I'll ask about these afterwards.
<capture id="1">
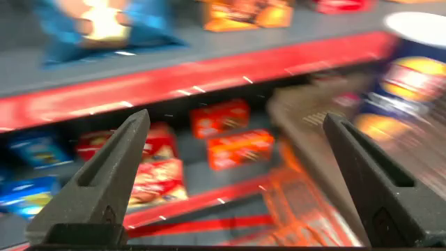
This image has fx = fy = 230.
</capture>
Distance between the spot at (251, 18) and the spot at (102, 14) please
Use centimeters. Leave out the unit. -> 22.5
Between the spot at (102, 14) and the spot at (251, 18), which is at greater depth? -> spot at (251, 18)
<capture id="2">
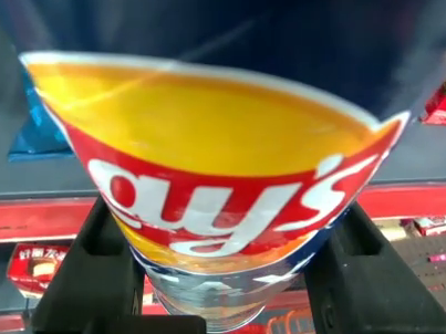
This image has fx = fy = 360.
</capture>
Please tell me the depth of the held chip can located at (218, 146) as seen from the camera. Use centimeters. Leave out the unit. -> 4.6
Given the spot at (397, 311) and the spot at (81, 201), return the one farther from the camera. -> spot at (81, 201)
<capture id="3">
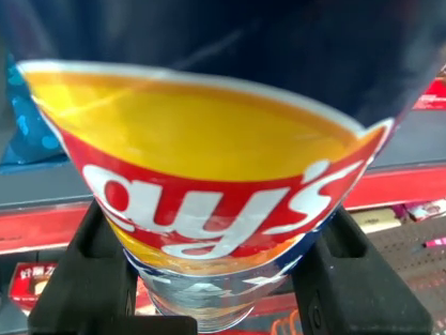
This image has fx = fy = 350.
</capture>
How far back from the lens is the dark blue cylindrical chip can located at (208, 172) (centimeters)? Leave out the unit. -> 4.9
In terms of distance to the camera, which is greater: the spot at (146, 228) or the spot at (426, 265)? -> spot at (426, 265)
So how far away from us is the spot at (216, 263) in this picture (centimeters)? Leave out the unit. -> 7.2
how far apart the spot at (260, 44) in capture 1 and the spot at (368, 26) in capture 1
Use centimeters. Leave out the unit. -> 20.9
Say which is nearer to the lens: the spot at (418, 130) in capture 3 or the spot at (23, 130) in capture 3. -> spot at (23, 130) in capture 3
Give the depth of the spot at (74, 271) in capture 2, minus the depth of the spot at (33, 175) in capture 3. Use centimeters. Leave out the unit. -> -23.5
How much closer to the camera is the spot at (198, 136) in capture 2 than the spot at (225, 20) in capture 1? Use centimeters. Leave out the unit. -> 32.8
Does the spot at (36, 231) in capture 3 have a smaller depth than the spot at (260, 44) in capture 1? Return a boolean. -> True
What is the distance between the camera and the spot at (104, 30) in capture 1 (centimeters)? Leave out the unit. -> 31.1
